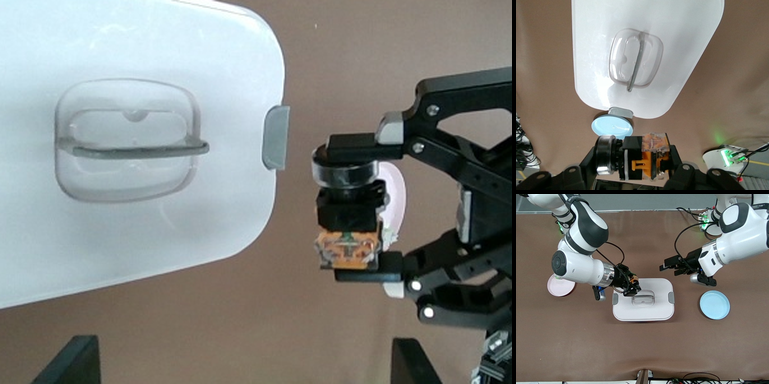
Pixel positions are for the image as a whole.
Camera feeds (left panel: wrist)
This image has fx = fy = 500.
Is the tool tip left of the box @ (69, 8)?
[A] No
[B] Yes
A
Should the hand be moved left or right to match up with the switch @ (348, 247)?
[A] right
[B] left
A
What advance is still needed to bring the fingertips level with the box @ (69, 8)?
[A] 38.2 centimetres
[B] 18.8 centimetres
B
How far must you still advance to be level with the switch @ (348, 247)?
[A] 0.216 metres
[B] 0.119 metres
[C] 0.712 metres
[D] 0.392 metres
B
